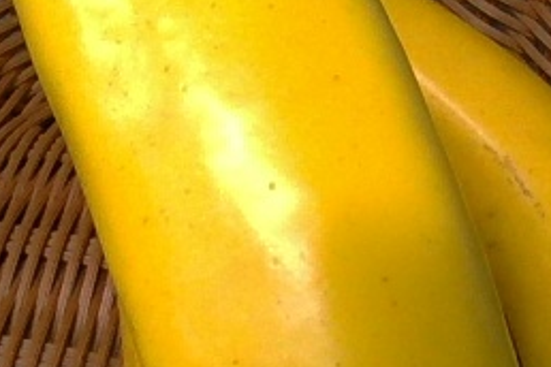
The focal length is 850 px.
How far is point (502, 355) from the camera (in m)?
0.079
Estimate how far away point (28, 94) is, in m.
0.239
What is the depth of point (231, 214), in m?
0.074
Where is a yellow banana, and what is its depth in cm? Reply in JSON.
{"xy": [265, 212], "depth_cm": 7.3}
